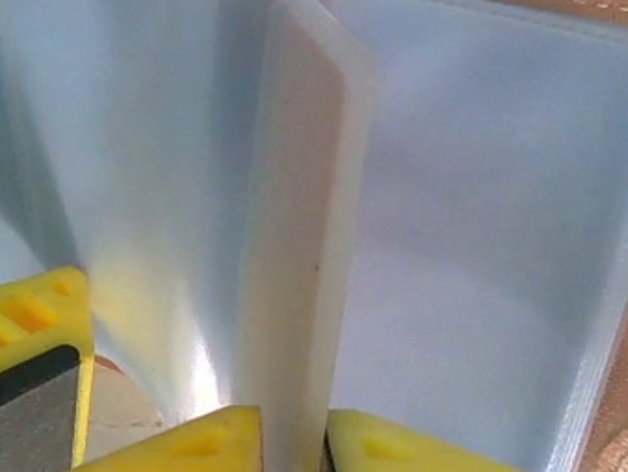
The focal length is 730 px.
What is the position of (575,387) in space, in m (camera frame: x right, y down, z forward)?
(0.044, 0.025, 0.127)

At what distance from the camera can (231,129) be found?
0.131 m

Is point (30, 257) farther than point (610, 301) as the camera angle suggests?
Yes

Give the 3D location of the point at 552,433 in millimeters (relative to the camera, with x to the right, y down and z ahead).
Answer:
(41, 34, 132)

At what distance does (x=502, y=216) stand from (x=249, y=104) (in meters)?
0.047

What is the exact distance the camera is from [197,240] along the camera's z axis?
14.0 cm

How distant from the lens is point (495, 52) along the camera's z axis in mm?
110

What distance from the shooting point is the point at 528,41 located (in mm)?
107

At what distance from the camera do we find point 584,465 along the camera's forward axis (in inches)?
5.17

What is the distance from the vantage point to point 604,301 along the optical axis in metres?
0.120

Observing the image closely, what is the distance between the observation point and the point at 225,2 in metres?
0.125

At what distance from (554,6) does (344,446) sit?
7.3 centimetres

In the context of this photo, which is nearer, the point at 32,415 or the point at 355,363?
the point at 32,415

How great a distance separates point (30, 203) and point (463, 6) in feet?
0.334

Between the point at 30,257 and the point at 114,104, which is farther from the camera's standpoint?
the point at 30,257

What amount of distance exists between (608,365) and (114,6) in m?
0.107

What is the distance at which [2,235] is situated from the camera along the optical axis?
0.166 m

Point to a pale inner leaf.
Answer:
(296,168)
